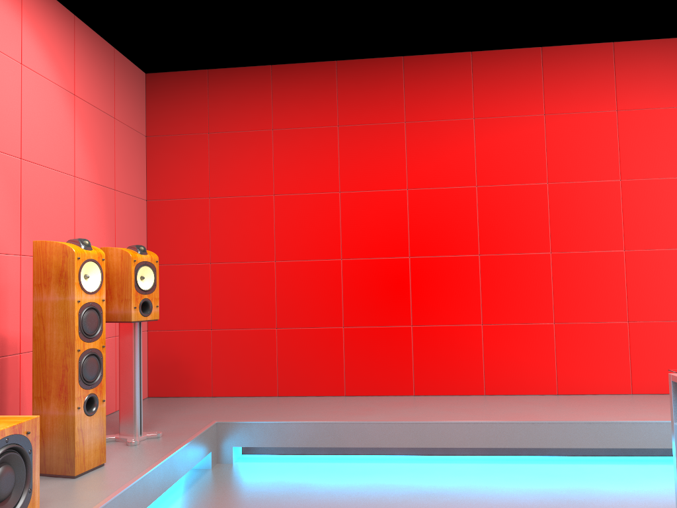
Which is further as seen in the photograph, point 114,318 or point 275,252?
point 275,252

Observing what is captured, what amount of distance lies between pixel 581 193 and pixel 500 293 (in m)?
0.91

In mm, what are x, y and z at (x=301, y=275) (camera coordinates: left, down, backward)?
(273, 160, -4360)

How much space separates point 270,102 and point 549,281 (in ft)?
8.01

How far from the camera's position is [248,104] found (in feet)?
14.7

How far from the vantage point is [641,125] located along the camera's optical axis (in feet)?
13.6

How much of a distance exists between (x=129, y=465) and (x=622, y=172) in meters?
3.65

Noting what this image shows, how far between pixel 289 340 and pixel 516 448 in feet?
5.66

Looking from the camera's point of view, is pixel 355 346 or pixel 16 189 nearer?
pixel 16 189

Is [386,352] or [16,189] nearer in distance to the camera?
[16,189]

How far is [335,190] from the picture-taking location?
4.37 m

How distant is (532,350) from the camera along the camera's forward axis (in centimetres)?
415

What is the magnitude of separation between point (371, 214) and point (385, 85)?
38.1 inches

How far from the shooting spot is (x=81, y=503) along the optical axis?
2.24m

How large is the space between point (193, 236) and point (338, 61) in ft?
5.64

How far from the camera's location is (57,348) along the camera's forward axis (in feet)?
8.48

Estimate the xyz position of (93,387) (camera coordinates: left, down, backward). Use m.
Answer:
(1.11, 0.60, -2.66)

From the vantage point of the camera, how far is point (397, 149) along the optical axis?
14.2ft

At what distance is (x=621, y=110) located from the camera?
4.18 metres

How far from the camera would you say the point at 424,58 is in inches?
171

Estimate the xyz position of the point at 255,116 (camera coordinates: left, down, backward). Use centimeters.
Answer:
(63, -105, -446)
